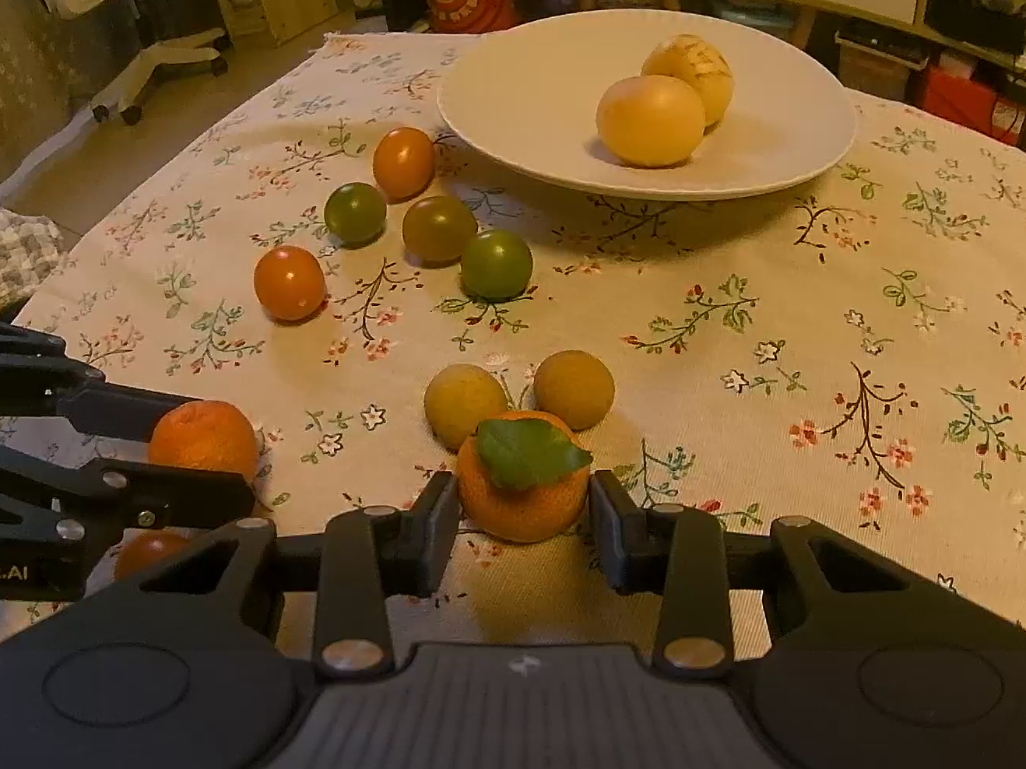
Operator: what depth is the white plate at
Give it in centimetres. A rough figure will do.
Robot: 30 cm
Operator: Measure the straight-line distance from the green leaf at column 520, row 453 to the floral cloth at column 905, row 351. Give it in centimetres. A rough figure will do.
Robot: 15 cm
Operator: Which sits in front relative to the camera, the floral cloth at column 905, row 351 or the green leaf at column 520, row 453?
Robot: the green leaf
